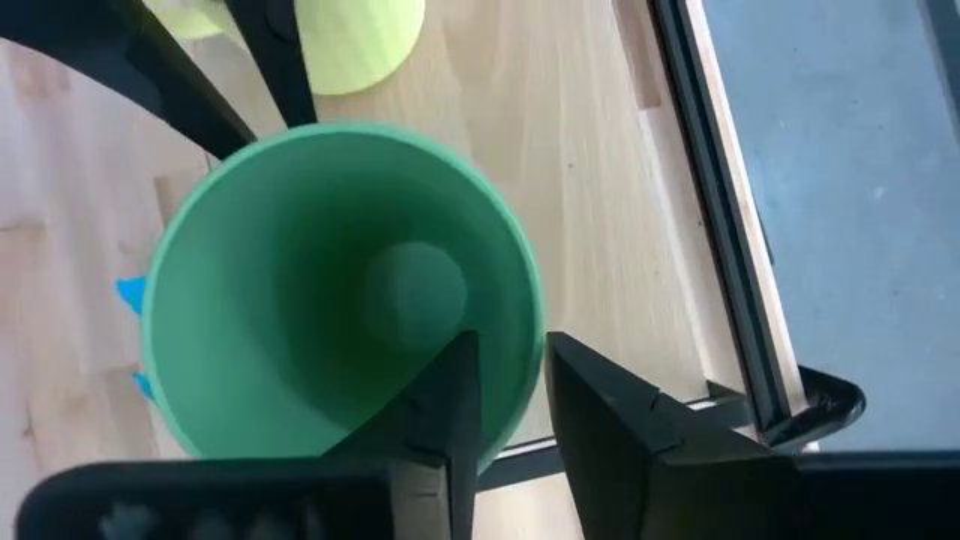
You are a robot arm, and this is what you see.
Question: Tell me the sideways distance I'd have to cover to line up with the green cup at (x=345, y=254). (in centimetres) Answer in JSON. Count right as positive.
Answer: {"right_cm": -5.9}

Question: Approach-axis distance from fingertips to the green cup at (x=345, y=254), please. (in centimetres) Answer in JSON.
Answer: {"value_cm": 7.6}

